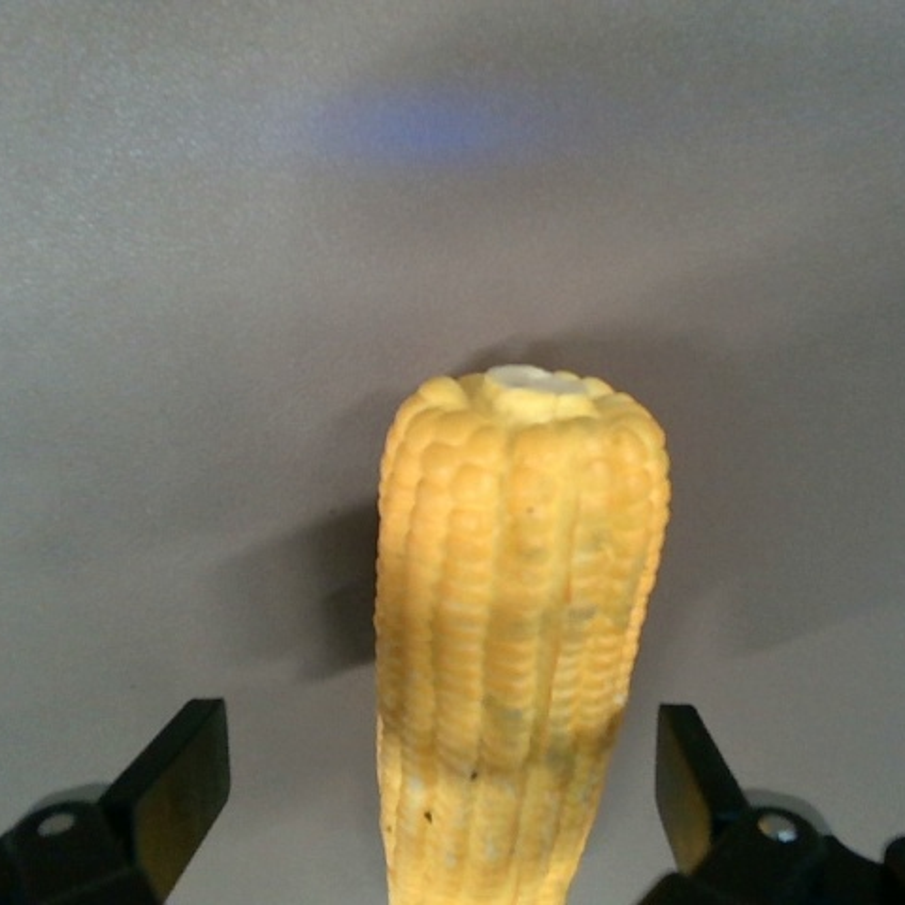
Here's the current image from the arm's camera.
* **EE vertical move in image to aim at the corn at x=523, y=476:** Up.
* **the corn horizontal side vs hand:** Right.
* **the corn z-depth:** 11.4 cm.
